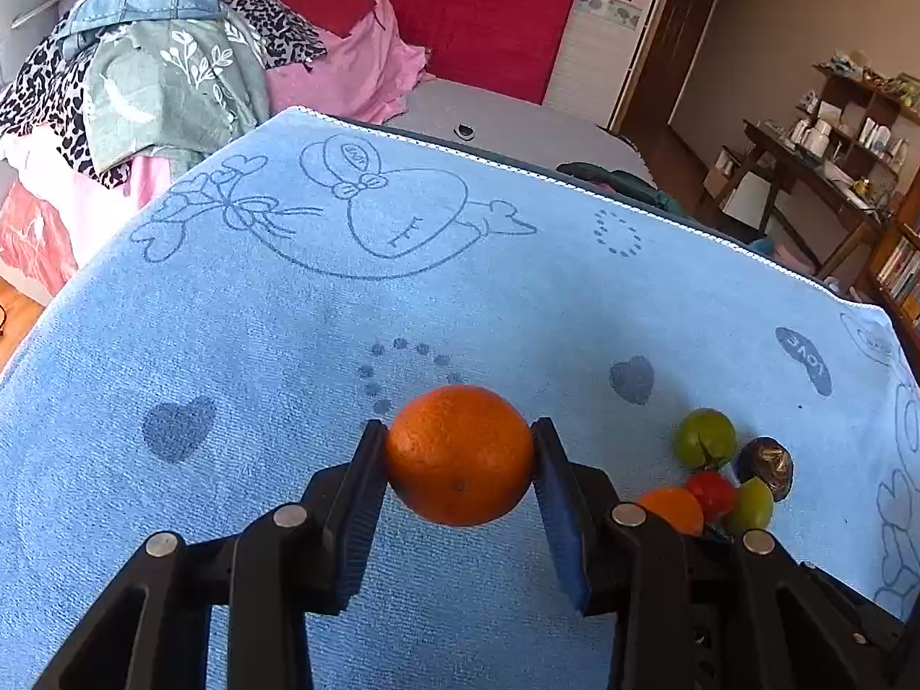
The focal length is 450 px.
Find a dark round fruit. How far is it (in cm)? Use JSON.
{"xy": [762, 458], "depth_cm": 19.8}
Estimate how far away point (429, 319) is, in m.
0.236
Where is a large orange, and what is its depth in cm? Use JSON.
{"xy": [457, 445], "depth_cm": 10.1}
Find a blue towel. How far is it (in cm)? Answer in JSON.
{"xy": [329, 272], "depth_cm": 24.1}
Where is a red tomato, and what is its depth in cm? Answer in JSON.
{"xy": [710, 488], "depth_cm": 17.7}
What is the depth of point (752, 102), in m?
2.752
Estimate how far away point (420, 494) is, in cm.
10.3
